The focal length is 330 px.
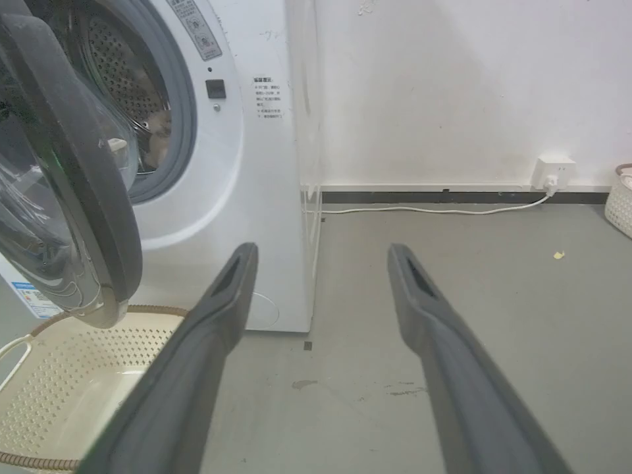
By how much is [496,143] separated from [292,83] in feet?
2.589

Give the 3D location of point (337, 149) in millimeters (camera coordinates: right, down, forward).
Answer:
(64, -264, 974)

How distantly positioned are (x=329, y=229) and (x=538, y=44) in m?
0.717

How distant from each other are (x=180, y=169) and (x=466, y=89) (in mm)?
771

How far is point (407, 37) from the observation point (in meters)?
0.789

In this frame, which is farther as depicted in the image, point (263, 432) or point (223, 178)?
point (263, 432)

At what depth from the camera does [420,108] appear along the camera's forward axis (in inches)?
34.92

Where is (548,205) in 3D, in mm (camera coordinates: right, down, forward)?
(744, -100, 1016)

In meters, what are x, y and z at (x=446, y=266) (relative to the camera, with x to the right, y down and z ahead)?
(0.332, 0.075, 0.824)

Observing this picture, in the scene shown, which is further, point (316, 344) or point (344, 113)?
point (344, 113)

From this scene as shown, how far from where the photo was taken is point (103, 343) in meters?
0.582

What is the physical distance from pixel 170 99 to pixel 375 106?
0.630 meters

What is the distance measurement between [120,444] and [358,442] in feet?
1.807

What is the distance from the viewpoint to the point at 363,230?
964 mm

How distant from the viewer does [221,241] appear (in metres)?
0.513

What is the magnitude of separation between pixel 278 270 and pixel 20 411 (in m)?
0.452

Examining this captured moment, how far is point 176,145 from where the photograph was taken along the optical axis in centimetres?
43.9

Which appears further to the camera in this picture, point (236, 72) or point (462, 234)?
point (462, 234)

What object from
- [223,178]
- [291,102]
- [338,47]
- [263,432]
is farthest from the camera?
[338,47]

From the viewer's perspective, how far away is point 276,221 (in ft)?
1.576

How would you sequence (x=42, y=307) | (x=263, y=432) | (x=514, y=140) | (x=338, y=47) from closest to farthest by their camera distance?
(x=263, y=432)
(x=42, y=307)
(x=338, y=47)
(x=514, y=140)

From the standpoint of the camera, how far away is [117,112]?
44.6cm

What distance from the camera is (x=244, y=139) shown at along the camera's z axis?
0.409m
